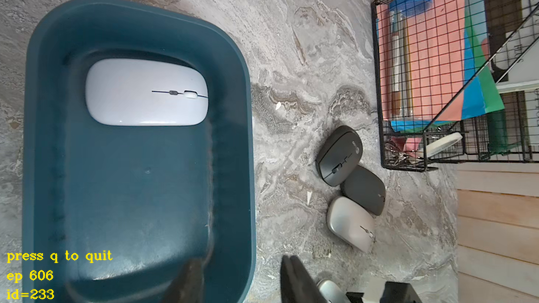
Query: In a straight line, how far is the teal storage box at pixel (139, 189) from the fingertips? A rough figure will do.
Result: 17cm
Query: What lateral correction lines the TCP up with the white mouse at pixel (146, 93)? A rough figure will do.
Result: 9cm to the left
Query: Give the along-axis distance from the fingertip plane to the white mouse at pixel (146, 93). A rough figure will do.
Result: 15cm
